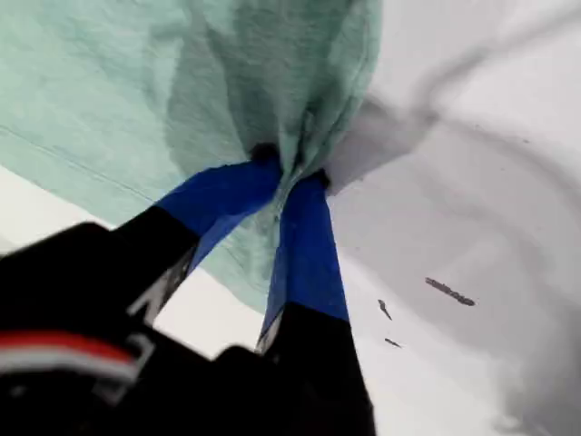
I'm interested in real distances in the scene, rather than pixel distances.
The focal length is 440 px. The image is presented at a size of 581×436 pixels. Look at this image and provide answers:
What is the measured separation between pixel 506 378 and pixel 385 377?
0.051m

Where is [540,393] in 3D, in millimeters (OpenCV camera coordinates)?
(92, 64, 163)

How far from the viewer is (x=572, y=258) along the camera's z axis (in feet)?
0.385

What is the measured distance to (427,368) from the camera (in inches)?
7.09

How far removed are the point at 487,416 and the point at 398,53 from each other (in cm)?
15.8

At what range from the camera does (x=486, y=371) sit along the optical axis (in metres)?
0.166

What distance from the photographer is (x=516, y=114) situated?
98 millimetres

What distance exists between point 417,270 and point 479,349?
0.138 feet

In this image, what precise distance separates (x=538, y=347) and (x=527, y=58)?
98 millimetres

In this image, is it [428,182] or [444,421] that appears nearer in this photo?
[428,182]

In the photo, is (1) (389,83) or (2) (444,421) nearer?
(1) (389,83)

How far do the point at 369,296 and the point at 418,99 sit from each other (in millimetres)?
80

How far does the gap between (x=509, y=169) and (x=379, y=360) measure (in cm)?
11.1

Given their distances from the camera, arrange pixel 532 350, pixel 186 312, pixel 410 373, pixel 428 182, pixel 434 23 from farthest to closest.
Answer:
pixel 186 312, pixel 410 373, pixel 532 350, pixel 428 182, pixel 434 23

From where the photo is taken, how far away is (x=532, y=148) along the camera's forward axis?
10.2 centimetres

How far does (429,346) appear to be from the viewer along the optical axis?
6.64 inches

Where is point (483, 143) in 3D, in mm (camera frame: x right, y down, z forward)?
(46, -18, 106)

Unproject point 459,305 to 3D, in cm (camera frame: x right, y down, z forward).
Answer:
(5.6, 2.9, 14.6)

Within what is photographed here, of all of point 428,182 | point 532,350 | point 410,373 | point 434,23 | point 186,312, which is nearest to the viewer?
point 434,23

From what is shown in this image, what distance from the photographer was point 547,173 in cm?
10.5

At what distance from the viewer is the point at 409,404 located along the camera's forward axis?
0.205 meters

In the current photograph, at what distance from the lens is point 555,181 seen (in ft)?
0.345

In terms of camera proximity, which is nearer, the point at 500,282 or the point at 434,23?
the point at 434,23
